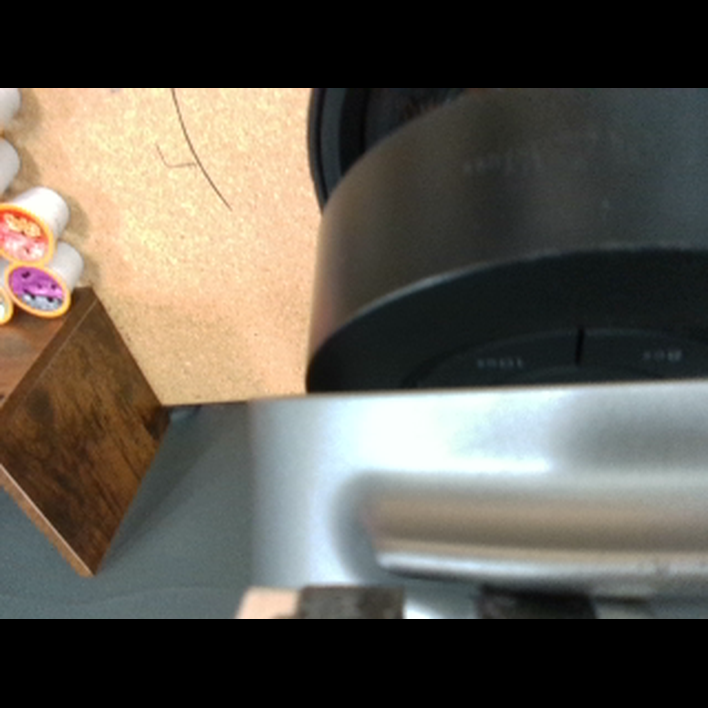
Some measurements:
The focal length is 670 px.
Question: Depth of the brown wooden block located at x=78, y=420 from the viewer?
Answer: 0.540 m

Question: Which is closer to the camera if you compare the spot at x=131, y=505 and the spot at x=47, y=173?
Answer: the spot at x=47, y=173

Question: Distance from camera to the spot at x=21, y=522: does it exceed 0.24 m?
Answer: yes

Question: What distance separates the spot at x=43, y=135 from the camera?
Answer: 0.485 m

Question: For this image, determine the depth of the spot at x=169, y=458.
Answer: 0.613 m

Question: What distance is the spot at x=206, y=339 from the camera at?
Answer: 0.591 m

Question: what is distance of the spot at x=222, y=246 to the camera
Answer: 0.525 m

